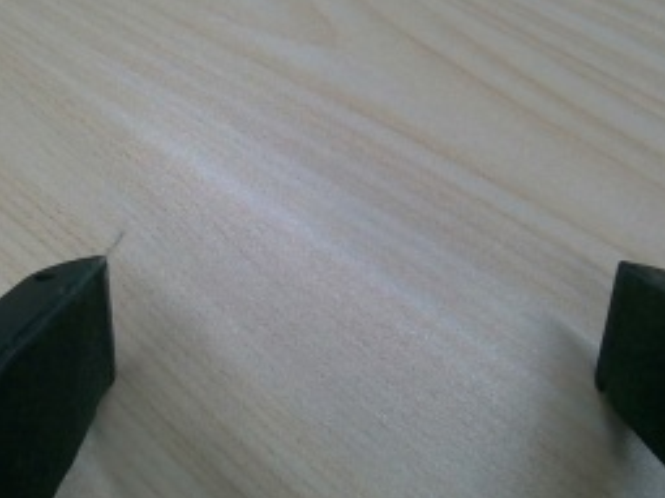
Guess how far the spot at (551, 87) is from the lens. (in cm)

13.7

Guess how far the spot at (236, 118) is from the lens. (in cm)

12.8

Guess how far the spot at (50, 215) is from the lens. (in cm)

11.4

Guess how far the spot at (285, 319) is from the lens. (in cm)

10.6

